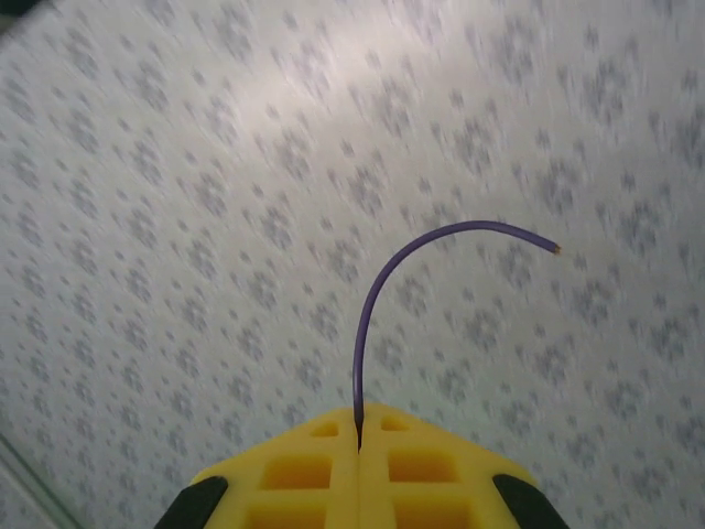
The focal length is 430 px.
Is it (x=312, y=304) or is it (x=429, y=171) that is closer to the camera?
(x=429, y=171)

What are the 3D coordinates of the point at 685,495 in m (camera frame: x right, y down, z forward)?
(0.392, 0.272, 0.504)

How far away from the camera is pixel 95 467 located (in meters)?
0.779

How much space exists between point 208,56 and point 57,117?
0.219 metres

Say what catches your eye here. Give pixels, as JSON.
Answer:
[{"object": "purple cable", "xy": [371, 298]}]

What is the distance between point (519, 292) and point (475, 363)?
0.338 ft

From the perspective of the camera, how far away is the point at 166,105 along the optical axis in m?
0.467

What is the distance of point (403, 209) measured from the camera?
0.450 metres

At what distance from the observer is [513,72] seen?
37.6 cm

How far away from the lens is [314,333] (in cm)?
54.0

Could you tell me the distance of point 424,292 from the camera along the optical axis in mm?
481

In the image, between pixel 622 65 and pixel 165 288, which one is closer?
pixel 622 65

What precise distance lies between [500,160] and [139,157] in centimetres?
40.3

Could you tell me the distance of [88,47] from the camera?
1.518 feet

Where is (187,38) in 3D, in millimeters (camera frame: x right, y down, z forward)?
(-169, -230, 433)

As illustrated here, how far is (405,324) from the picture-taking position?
504 millimetres

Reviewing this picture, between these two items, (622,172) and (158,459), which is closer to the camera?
(622,172)

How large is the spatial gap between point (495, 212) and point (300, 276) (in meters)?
0.231
